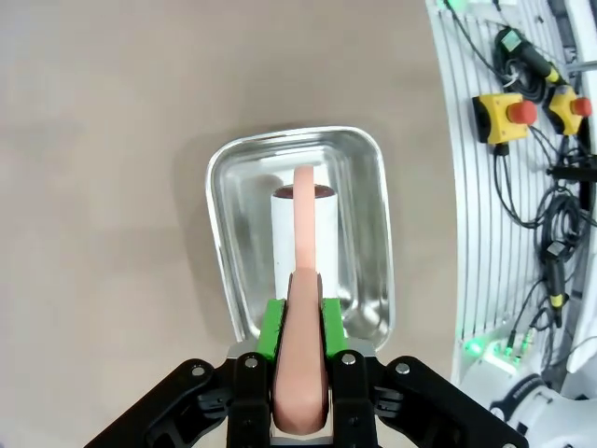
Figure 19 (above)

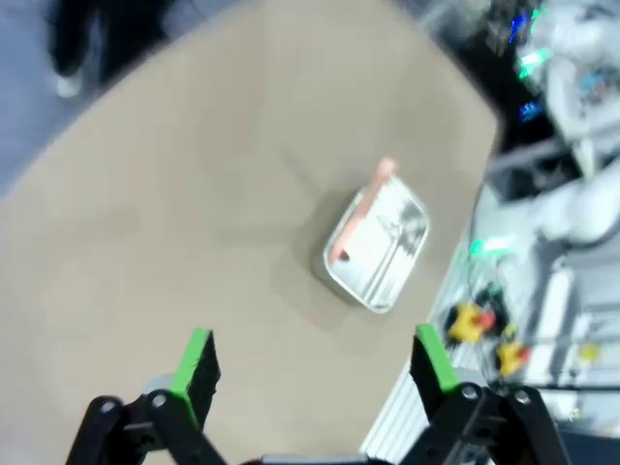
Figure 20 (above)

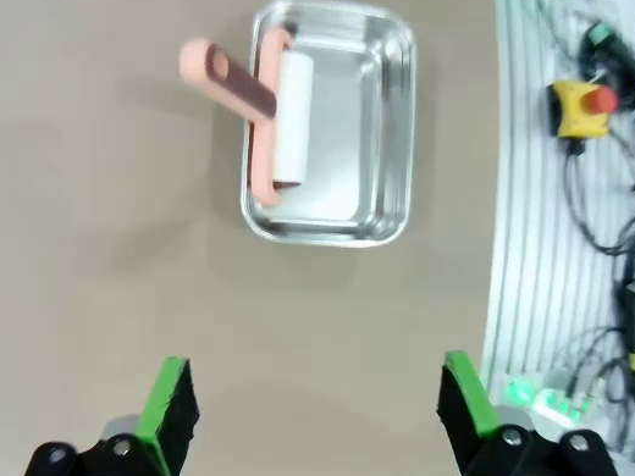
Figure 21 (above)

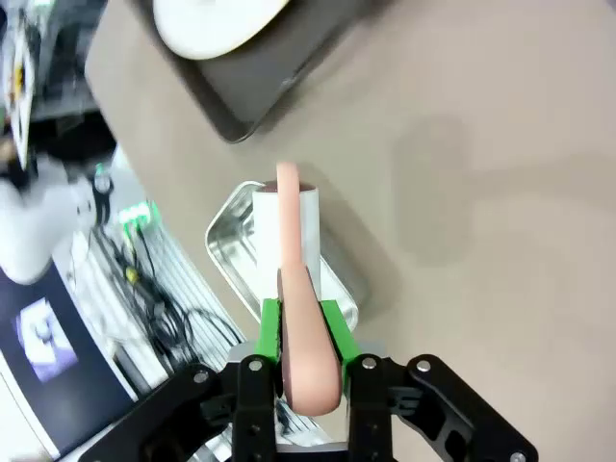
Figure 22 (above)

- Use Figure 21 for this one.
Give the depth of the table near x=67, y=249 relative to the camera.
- 338 millimetres.
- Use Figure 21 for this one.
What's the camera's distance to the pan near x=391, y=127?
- 358 millimetres.
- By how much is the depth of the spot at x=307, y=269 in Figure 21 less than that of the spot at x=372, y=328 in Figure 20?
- 126 millimetres.
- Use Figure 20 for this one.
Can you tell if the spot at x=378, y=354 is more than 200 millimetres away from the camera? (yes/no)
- Yes.
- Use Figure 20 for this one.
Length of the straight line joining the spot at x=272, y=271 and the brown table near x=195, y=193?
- 140 millimetres.
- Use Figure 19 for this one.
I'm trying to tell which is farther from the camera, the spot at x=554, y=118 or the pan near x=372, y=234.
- The spot at x=554, y=118.
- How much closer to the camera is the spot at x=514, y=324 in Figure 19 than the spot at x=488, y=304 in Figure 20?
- 255 millimetres.
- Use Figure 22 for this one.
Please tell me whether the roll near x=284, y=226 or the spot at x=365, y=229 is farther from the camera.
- The spot at x=365, y=229.
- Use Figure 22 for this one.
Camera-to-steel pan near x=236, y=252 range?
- 422 millimetres.
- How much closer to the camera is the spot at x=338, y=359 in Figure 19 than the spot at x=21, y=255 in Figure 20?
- 202 millimetres.
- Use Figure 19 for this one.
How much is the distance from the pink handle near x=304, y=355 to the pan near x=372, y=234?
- 172 millimetres.
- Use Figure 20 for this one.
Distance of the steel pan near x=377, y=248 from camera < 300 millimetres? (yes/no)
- No.
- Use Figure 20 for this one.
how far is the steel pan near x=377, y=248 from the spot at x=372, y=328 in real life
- 123 millimetres.
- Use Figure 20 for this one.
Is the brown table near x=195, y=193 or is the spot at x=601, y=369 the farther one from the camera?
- The spot at x=601, y=369.
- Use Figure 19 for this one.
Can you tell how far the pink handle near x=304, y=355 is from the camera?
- 113 millimetres.
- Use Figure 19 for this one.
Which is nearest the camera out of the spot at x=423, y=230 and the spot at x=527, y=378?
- The spot at x=423, y=230.
